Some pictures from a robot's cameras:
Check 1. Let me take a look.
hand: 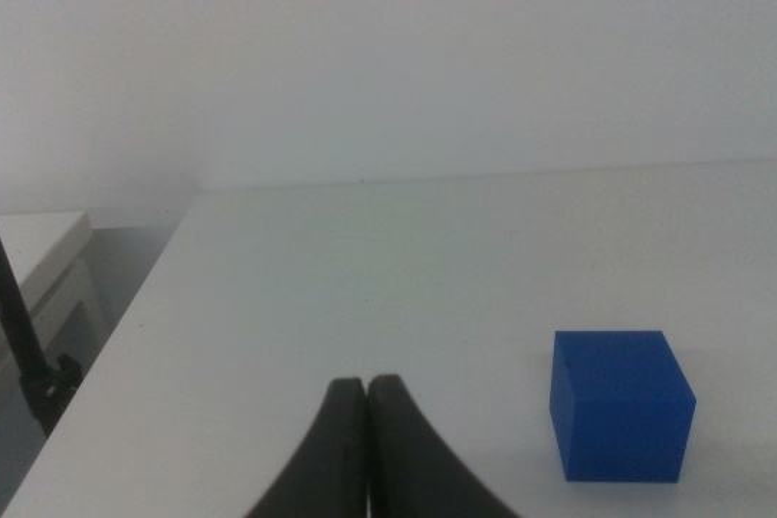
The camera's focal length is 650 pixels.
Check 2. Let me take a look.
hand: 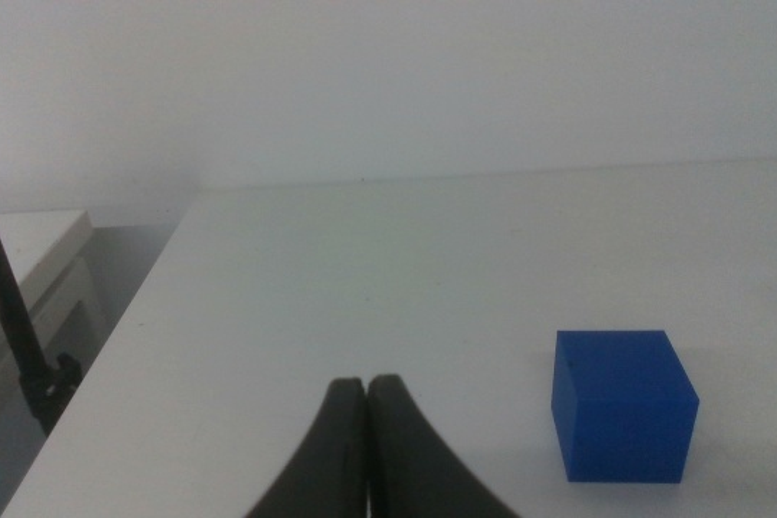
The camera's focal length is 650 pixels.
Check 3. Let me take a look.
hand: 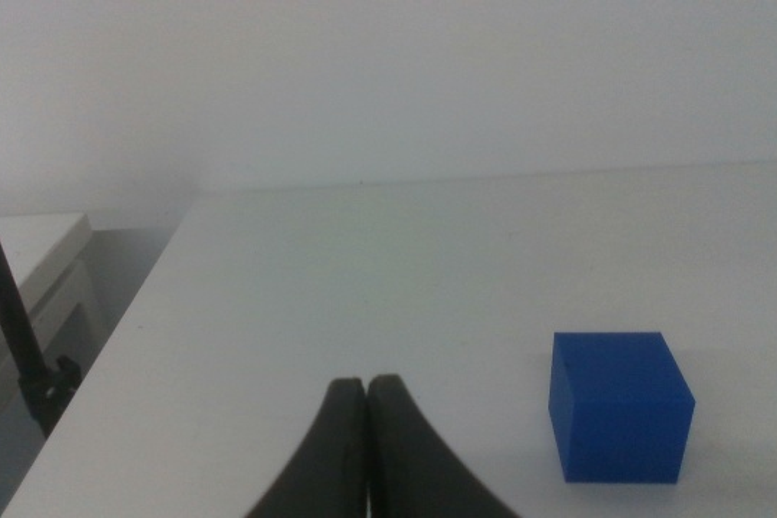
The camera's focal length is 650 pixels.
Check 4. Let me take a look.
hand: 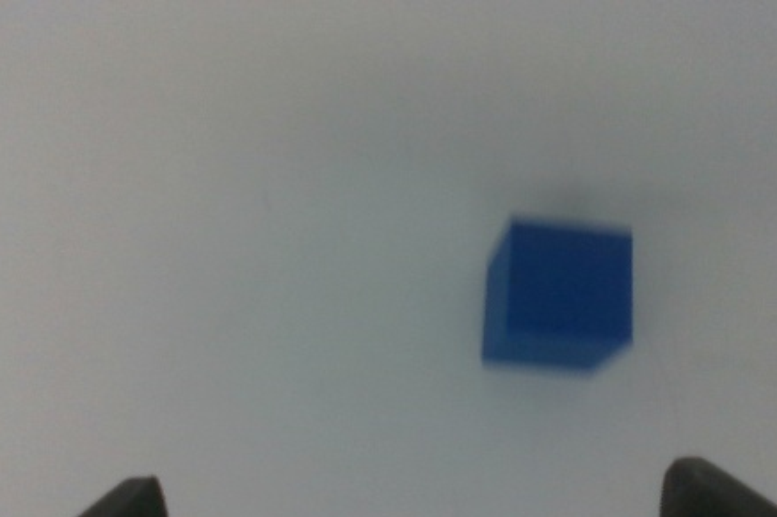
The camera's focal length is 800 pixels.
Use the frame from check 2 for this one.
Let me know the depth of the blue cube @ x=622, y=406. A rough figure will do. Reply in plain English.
Approximately 279 millimeters.
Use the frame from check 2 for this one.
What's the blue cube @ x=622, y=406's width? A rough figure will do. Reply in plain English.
67 millimeters wide.
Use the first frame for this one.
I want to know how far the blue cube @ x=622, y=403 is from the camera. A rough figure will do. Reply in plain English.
Estimated at 280 millimeters.
